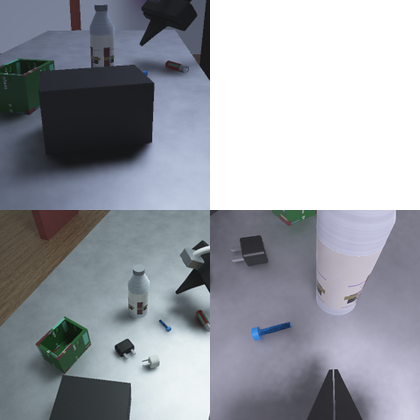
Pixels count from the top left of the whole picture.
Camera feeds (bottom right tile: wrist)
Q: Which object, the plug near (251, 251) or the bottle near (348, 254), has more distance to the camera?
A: Looks like the plug.
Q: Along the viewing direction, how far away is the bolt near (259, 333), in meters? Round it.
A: 0.16 meters or so.
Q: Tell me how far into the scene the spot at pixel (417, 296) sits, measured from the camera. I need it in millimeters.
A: Estimated at 199 millimeters.
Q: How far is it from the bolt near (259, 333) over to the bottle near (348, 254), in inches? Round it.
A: Looks like 5 inches.
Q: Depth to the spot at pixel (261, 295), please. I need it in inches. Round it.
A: About 8 inches.
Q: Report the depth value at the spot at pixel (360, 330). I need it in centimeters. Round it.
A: It's 17 centimeters away.
